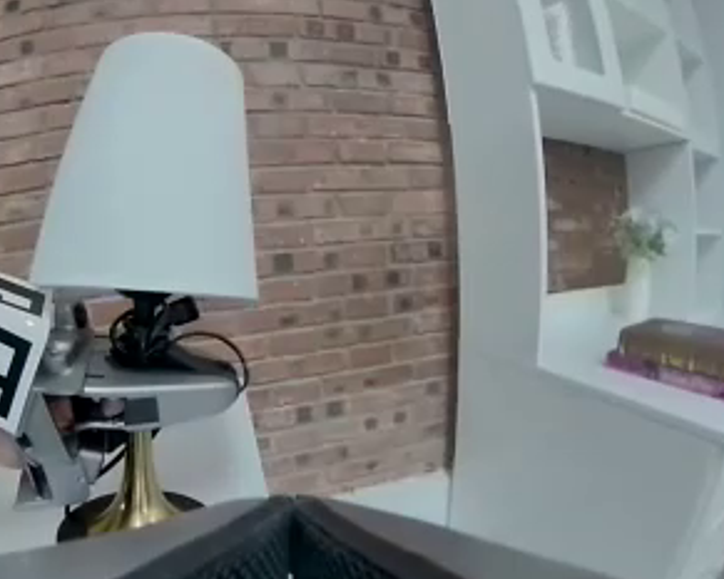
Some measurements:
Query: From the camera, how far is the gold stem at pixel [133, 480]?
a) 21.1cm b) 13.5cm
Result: a
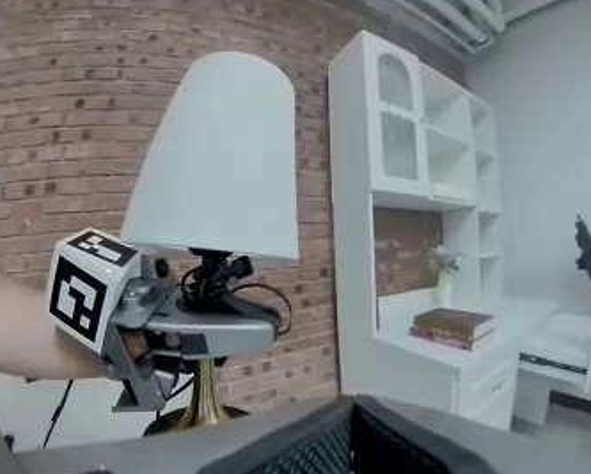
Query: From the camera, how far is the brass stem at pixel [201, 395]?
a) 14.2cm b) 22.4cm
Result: b
